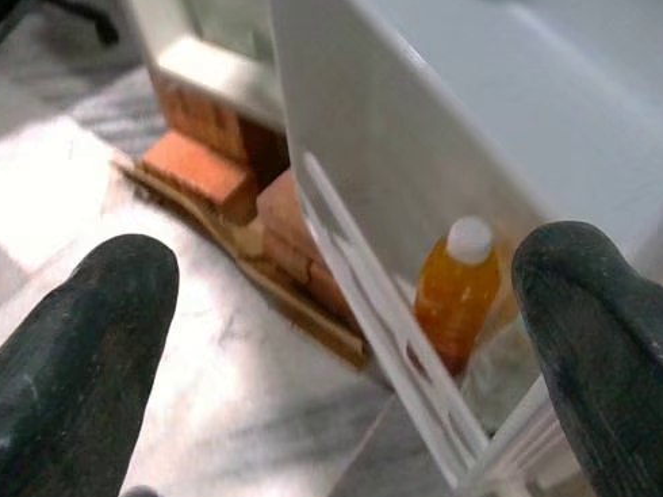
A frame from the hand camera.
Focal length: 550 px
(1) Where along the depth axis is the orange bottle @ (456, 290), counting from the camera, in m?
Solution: 0.394 meters, roughly.
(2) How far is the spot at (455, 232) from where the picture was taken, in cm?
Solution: The depth is 37.1 centimeters.
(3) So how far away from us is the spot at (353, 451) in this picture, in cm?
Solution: Its depth is about 76.7 centimeters.
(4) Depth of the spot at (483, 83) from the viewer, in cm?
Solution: Maybe 26.5 centimeters.
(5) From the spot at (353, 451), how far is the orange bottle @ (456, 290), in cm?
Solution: My estimate is 45.3 centimeters.
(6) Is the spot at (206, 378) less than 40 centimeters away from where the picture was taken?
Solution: No.
